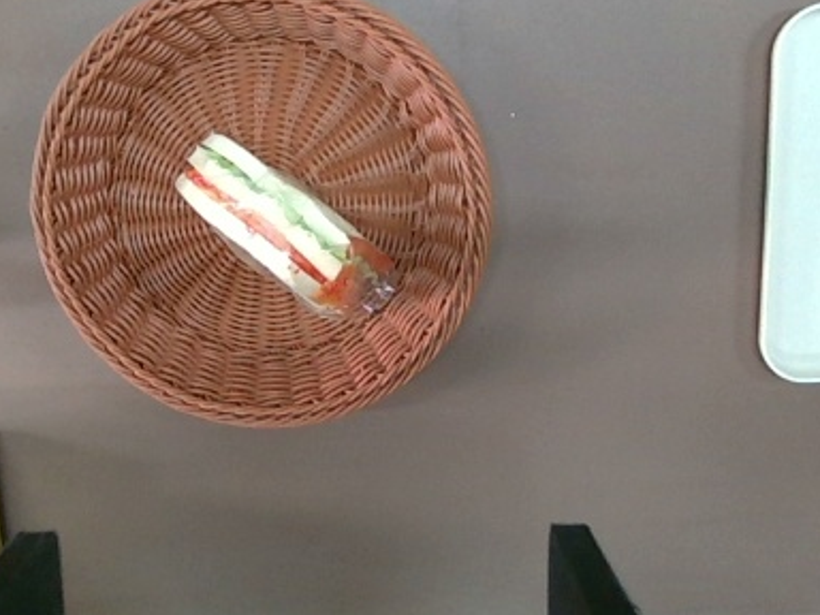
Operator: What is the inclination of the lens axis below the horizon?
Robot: 73°
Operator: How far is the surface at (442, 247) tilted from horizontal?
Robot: 56°
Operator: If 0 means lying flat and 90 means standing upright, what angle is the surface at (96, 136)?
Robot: 57°
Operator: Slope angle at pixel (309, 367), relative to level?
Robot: 53°
